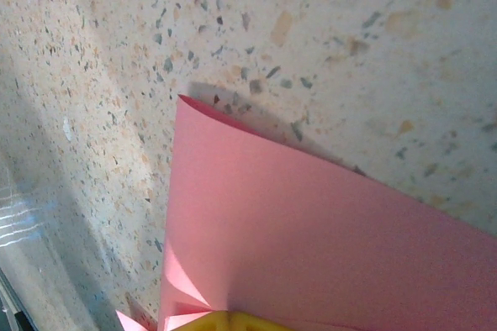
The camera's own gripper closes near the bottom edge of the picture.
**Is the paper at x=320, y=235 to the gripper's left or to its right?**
right

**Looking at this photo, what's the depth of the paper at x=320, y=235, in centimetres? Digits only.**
6.2

